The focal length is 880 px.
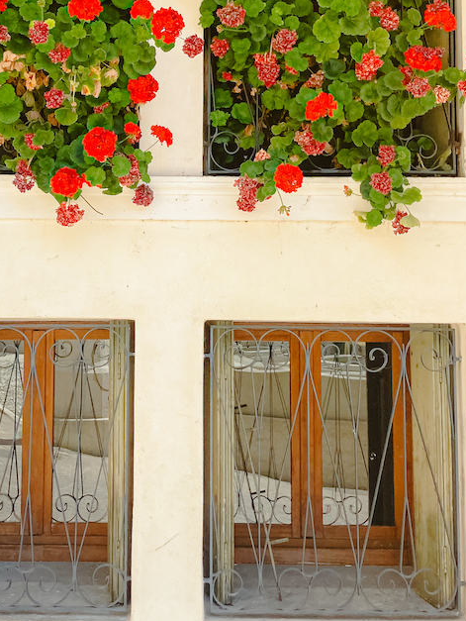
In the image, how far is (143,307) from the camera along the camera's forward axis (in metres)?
3.30

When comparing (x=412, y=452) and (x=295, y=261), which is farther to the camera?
(x=412, y=452)

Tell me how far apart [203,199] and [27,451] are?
138 centimetres

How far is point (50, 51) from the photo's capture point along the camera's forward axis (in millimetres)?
2905

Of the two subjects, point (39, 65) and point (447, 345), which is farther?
point (447, 345)

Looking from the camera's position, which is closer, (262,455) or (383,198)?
(383,198)

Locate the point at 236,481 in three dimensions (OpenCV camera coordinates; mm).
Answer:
(10, 711, 3806)

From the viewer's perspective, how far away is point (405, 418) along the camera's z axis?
13.2ft

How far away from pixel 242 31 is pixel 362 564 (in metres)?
2.31

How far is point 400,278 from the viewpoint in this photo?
3363 mm

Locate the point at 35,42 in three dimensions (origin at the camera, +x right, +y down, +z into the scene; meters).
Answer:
(-0.67, -0.91, 2.89)

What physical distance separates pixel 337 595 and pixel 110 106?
6.99 ft

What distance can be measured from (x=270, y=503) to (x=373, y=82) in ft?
6.03

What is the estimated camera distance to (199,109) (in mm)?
3322

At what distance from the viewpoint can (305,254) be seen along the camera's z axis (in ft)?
11.0

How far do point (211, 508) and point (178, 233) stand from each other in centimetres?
111

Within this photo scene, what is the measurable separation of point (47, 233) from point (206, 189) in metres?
0.62

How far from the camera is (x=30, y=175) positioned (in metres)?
3.06

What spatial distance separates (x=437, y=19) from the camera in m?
3.05

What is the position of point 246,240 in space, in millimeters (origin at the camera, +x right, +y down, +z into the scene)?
(50, -266, 3322)

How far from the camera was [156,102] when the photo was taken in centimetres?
330
